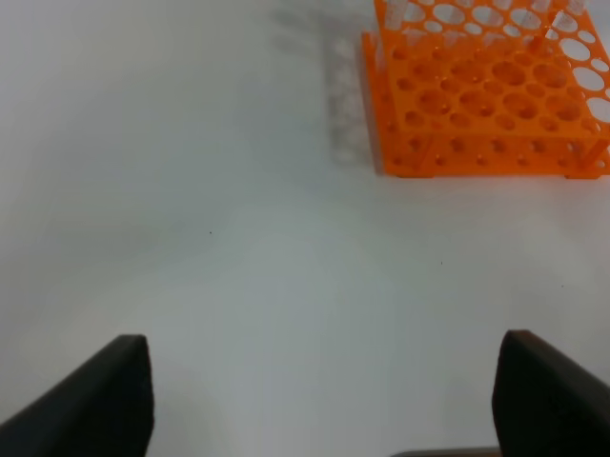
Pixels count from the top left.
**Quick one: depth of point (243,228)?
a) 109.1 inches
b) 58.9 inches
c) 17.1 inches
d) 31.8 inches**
c

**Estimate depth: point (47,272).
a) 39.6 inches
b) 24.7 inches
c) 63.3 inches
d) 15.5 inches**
d

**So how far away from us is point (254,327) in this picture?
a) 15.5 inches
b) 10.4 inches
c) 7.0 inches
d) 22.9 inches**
a

